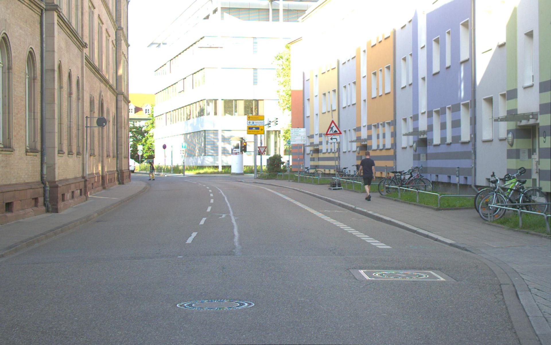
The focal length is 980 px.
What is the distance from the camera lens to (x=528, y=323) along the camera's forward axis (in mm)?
9343

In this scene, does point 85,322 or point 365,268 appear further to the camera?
point 365,268

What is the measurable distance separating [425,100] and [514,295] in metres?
31.3

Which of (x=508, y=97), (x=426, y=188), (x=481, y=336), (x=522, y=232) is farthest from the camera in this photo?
(x=426, y=188)

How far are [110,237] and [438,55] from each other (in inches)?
883

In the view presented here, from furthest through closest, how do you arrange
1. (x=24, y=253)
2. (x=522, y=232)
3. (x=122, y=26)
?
(x=122, y=26), (x=522, y=232), (x=24, y=253)

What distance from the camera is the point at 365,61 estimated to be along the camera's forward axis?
57594 mm

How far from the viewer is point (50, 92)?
28.5 metres

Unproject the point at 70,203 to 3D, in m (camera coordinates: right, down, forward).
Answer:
(-6.04, 1.01, 29.19)

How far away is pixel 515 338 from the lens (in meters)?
8.42

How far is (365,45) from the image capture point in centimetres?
5735

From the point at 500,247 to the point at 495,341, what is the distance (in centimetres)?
927

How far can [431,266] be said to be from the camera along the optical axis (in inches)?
557

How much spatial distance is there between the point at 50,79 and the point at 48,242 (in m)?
9.64

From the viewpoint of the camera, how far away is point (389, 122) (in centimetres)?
5108

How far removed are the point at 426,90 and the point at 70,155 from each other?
17291 millimetres

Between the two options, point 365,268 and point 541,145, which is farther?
point 541,145

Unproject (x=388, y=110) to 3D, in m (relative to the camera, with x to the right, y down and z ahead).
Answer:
(5.94, -3.01, 50.86)

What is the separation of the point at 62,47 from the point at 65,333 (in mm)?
21293

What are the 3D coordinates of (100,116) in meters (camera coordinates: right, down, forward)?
(-8.05, -2.44, 45.73)

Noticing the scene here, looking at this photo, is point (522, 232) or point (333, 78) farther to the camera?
point (333, 78)

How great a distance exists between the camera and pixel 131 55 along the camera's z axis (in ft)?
211

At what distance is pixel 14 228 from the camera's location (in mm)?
21748
